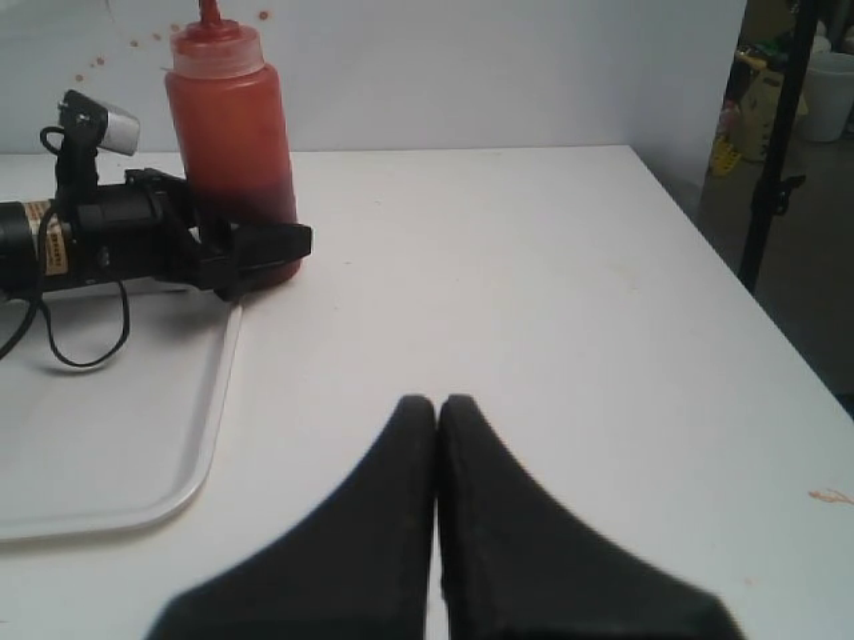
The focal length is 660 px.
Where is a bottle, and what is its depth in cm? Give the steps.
Position in the image: (235, 120)
Edges: (174, 121), (282, 106)
Apparent span = √((282 − 174)² + (121 − 106)²) = 109 px
Actual span ≈ 6.9 cm
Distance = focal length × actual span / apparent span = 660 × 6.9 / 109 = 41.8 cm
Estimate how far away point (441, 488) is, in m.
0.102
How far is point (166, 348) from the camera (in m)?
0.418
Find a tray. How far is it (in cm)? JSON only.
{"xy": [107, 440], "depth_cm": 35.2}
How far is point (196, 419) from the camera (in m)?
0.367
